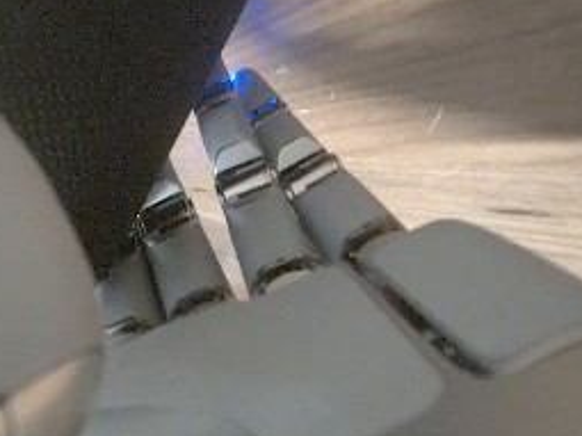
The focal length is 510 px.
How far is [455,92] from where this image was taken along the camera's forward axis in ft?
0.548

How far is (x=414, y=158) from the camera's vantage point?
0.208m

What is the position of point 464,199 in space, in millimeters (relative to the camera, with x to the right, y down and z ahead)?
(64, -7, 212)

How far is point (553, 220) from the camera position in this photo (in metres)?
0.193

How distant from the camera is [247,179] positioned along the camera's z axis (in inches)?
4.50

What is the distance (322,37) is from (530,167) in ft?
0.249

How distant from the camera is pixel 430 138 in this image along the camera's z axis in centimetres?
19.3

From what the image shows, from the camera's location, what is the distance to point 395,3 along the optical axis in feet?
0.492

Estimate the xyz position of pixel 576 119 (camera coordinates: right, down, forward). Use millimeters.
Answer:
(74, -25, 153)

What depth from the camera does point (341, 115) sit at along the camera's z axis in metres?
0.212

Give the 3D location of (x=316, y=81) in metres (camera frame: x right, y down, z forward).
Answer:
(0.008, -0.049, 0.201)

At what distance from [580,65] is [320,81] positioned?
86mm

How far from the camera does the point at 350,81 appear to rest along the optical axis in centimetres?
19.0

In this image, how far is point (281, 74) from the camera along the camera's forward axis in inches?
8.28

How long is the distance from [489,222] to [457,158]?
0.035m
